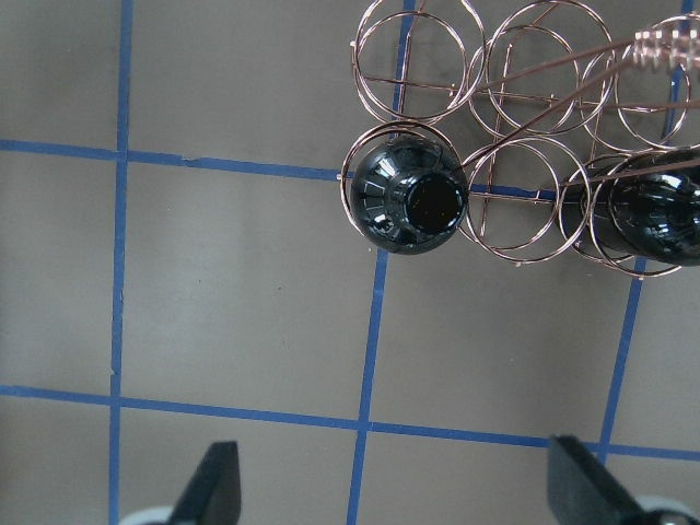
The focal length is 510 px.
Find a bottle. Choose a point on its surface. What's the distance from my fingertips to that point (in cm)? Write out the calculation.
Where the fingertips would meet: pixel (390, 449), depth ≈ 16.0 cm
Bottle: pixel (409, 185), depth ≈ 20.9 cm
Ahead = object depth - fingertip depth = 20.9 - 16.0 = 4.9 cm
Right of the fingertips ≈ 1.1 cm
Down from the fingertips ≈ -9.1 cm
Total distance = √(ahead² + right² + down²) = √(4.9² + 1.1² + (-9.1)²) = 10.4 cm
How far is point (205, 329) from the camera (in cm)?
48.4
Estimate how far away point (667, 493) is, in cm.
50.7
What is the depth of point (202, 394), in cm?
49.6
